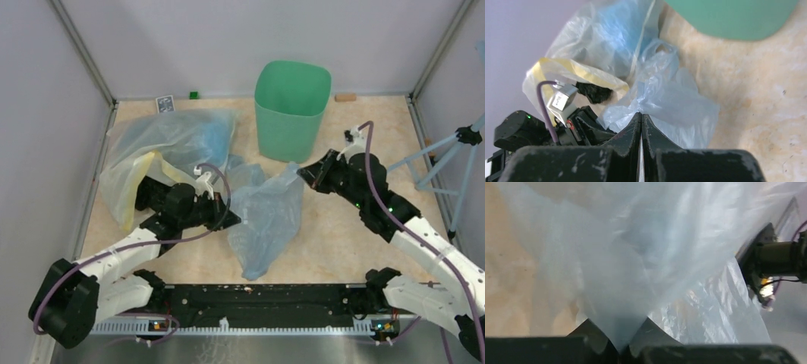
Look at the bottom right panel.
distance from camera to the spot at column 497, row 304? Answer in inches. 7.1 inches.
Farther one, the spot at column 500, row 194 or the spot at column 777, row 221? The spot at column 777, row 221.
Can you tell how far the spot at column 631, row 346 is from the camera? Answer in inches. 2.9 inches.
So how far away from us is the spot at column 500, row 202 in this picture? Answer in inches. 7.1 inches.
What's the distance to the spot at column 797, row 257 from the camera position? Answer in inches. 17.4 inches.
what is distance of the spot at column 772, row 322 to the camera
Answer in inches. 22.1 inches.
